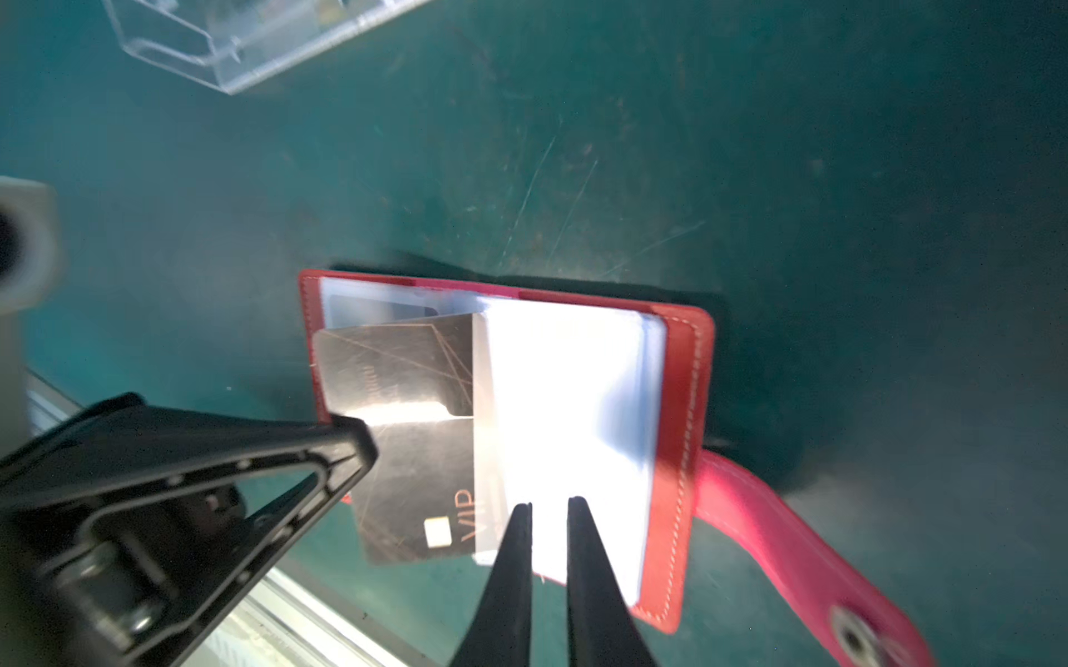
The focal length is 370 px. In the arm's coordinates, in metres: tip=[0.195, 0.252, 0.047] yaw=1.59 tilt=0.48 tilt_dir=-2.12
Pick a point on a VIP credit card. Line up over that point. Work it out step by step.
VIP credit card: at (422, 486)
Where the gripper would land: (572, 467)
Offset right in the picture: about -0.049 m
Offset up in the picture: about -0.010 m
Picture right, in the arm's axes = (cos(yaw), sin(yaw)) = (cos(1.59), sin(1.59)) = (-0.019, 1.000)
Picture up, in the arm's axes = (-sin(yaw), cos(yaw)) = (-1.000, -0.019)
Move = offset right * picture right + offset up * picture up = -0.049 * (-0.019, 1.000) + (-0.010) * (-1.000, -0.019) = (0.011, -0.049) m
Target = tip + move = (0.195, 0.252) + (0.011, -0.049) = (0.206, 0.203) m
Length of the move = sqrt(0.011^2 + (-0.049)^2) = 0.050 m
Lined up to begin with (within 0.02 m)? 0.050 >= 0.02, so no
